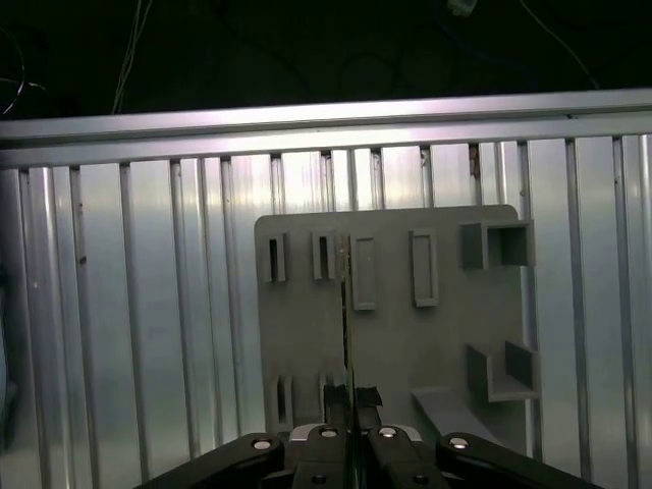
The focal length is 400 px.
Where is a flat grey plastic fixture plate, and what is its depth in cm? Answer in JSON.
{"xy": [397, 335], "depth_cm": 31.5}
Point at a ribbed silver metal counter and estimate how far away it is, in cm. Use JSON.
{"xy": [153, 305], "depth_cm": 31.9}
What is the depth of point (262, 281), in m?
0.315
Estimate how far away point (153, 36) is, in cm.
113.9
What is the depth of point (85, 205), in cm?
31.7
